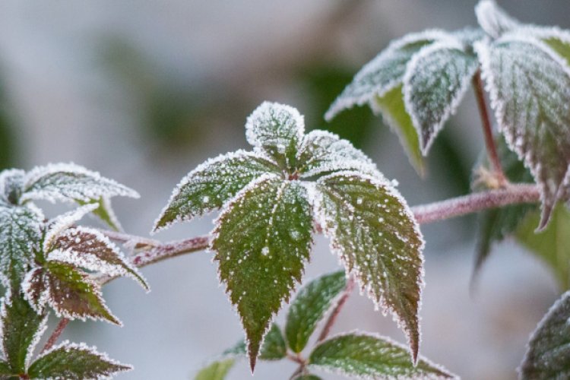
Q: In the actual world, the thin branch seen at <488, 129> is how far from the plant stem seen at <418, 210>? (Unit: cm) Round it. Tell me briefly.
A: Around 3 centimeters.
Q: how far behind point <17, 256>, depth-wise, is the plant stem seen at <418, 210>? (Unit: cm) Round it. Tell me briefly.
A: 4 centimeters, approximately.
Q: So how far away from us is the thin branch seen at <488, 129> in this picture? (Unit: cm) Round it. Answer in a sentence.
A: It's about 26 centimeters away.
